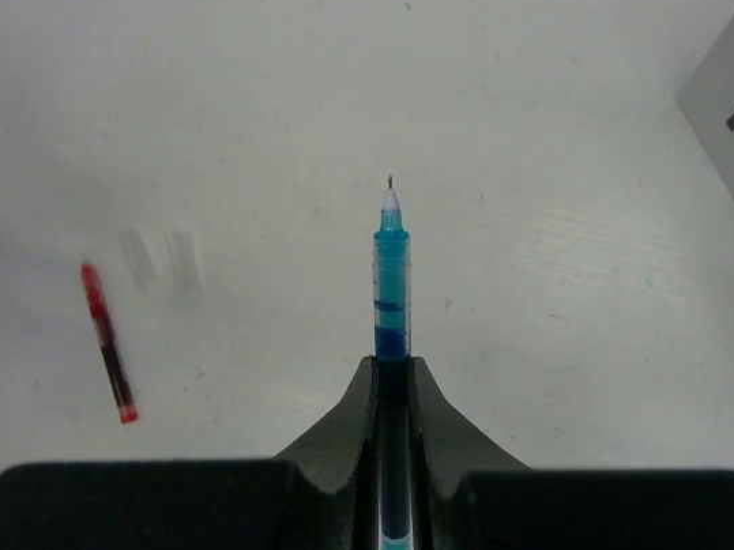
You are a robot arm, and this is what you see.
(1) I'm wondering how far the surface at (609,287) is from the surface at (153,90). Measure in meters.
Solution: roughly 0.327 meters
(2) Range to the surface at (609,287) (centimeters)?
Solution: roughly 28.9 centimeters
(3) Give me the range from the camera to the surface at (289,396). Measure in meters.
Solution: roughly 0.339 meters
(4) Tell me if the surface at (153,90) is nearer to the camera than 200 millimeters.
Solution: no
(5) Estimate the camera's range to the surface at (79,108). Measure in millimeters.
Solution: roughly 401 millimeters
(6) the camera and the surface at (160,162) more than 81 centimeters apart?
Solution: no
